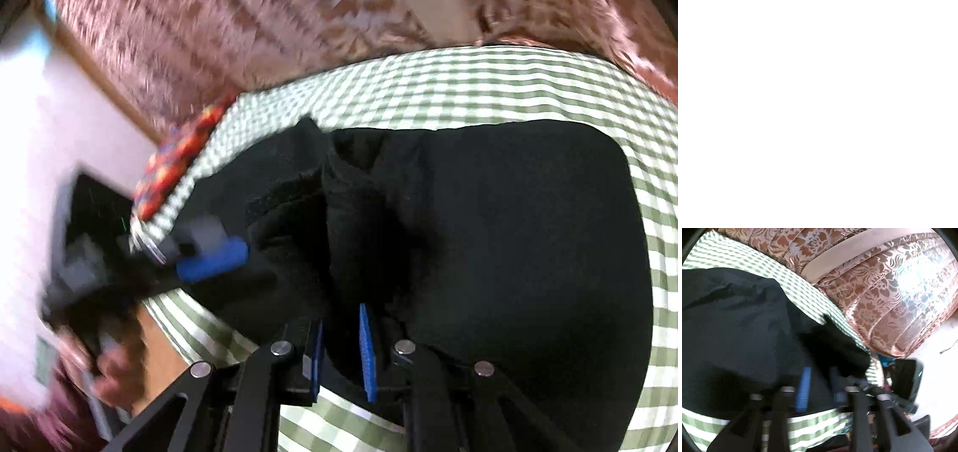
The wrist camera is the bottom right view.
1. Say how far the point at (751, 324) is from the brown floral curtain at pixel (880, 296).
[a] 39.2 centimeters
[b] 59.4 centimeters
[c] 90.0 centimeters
[b]
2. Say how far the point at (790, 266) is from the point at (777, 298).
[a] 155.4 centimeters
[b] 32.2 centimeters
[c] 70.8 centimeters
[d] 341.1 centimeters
[b]
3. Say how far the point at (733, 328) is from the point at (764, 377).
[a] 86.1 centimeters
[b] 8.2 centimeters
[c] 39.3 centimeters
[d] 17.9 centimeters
[b]
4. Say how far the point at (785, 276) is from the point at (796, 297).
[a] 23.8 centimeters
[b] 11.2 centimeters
[b]
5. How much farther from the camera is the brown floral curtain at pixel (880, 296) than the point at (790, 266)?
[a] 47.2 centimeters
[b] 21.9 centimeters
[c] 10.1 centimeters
[c]
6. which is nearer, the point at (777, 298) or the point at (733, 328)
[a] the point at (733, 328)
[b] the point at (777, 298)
[a]
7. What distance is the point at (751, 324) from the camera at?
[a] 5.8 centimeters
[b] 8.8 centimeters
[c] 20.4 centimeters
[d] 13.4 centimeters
[d]
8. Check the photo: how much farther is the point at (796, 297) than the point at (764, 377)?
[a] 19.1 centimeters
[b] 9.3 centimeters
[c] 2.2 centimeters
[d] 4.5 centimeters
[a]
